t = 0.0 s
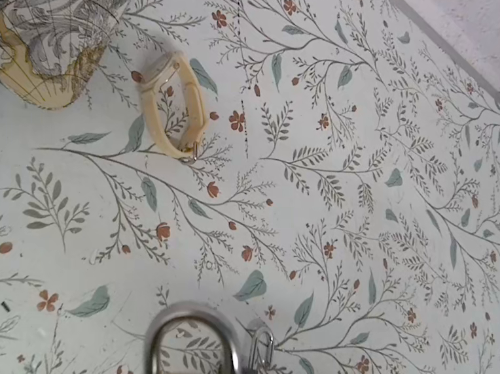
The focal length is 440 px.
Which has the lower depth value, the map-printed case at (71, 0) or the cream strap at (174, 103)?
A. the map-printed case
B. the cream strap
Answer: A.
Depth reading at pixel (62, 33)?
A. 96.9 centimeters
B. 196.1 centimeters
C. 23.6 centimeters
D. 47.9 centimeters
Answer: C.
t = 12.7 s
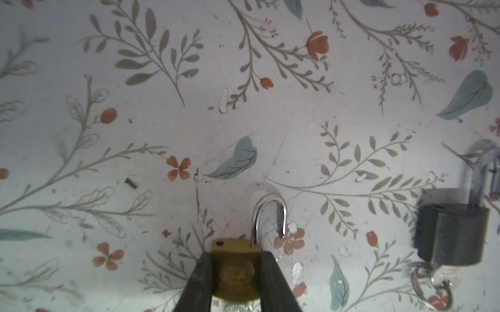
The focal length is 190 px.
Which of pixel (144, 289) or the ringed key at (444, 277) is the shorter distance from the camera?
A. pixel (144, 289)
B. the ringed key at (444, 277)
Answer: A.
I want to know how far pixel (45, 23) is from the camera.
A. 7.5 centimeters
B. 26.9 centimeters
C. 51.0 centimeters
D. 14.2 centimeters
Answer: A.
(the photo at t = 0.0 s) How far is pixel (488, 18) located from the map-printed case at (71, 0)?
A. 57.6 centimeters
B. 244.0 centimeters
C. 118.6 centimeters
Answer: A.
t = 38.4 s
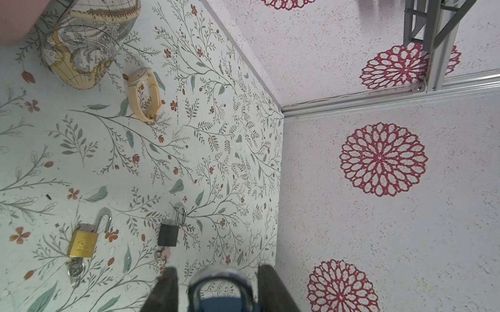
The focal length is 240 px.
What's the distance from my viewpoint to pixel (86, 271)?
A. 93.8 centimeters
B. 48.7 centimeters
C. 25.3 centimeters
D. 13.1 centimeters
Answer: C.
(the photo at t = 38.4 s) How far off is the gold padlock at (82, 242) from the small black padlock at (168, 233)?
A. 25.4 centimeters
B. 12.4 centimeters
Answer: B.
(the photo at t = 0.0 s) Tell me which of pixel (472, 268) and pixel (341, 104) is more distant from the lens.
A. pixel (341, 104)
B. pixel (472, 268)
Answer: B.
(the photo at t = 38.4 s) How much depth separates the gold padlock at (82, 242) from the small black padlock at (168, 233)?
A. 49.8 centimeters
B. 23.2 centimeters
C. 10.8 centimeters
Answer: C.
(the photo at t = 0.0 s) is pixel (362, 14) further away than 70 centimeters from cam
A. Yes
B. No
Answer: B.
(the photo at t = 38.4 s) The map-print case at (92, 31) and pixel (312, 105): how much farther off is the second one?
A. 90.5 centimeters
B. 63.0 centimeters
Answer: B.
